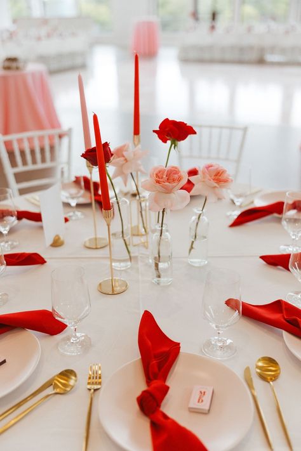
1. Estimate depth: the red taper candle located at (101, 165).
About 1.46 m
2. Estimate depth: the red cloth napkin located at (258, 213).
About 2.01 m
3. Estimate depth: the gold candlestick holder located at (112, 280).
About 1.64 m
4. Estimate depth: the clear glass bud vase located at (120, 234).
About 1.78 m
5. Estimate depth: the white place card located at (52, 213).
About 1.85 m
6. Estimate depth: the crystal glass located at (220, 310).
About 1.43 m
